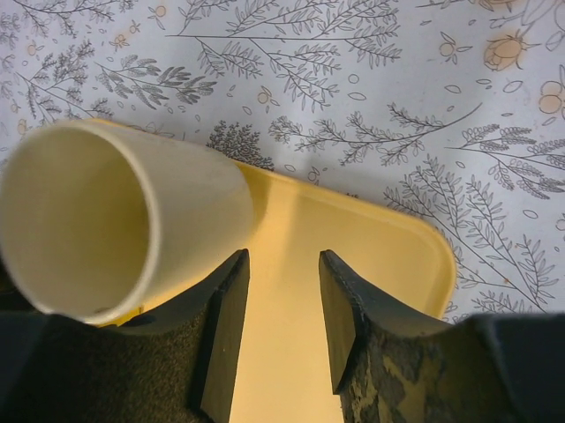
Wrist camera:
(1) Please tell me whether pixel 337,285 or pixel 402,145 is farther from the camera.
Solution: Pixel 402,145.
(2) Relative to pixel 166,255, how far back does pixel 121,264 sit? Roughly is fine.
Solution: 2in.
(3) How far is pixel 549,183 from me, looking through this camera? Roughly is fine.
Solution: 8in.
